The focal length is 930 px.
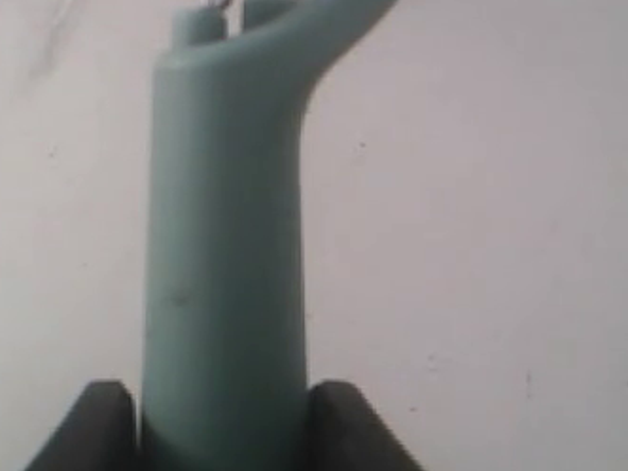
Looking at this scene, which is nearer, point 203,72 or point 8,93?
point 203,72

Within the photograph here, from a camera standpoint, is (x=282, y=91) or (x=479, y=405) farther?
(x=479, y=405)

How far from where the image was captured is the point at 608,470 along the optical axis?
26.8 centimetres

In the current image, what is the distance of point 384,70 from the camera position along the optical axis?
279 millimetres

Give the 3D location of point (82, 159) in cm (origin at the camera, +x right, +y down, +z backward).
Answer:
(-7.5, -2.4, -29.4)

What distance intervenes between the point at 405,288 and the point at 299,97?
0.569 ft

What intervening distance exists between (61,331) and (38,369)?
15mm

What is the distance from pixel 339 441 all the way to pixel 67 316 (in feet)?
0.695

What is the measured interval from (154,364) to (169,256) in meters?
0.013

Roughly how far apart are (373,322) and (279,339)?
17.1cm

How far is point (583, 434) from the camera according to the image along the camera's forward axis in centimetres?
26.9

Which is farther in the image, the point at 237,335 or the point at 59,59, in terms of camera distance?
the point at 59,59

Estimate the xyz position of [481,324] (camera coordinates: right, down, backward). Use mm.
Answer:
(47, 25, -274)

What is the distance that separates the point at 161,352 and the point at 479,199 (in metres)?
0.179

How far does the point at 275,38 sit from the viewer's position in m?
0.105

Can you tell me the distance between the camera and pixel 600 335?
0.268 metres

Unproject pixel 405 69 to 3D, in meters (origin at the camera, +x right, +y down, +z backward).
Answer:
(0.027, -0.049, -0.278)

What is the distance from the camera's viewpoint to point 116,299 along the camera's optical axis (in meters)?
0.292

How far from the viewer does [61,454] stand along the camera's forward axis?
9.7cm

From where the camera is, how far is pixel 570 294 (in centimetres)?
27.0

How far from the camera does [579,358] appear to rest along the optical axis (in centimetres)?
26.9
